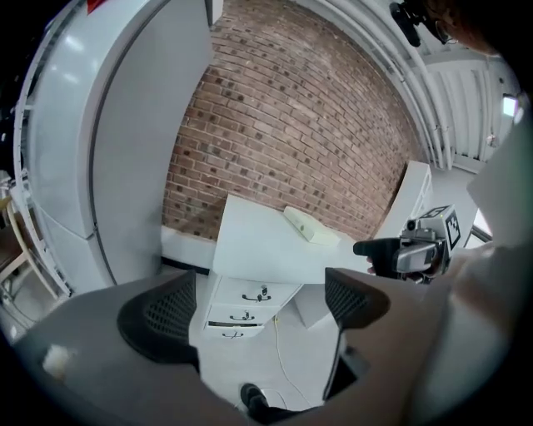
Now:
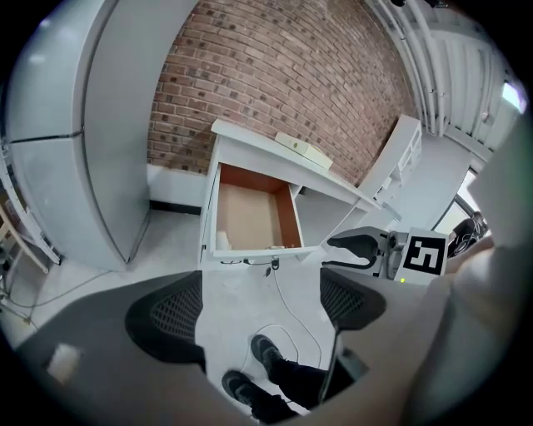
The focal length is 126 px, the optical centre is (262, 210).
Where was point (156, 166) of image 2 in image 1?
[170, 229]
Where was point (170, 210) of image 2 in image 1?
[180, 268]
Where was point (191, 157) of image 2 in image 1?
[203, 225]
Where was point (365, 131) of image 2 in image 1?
[374, 187]
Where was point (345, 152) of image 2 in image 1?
[355, 213]
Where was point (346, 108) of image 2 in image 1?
[355, 170]
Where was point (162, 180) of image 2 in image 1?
[175, 241]
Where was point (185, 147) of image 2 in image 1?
[197, 216]
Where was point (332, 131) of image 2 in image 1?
[341, 195]
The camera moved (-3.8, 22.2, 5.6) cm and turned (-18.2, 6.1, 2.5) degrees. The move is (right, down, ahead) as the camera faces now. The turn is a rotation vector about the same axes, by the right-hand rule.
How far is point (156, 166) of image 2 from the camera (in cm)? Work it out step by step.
Match in image 1: (170, 229)
Lens distortion: too large to triangulate
Depth by eye ≈ 69.6 cm
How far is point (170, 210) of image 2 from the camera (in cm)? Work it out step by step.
Match in image 1: (180, 268)
Lens distortion: too large to triangulate
Depth by eye ≈ 89.5 cm
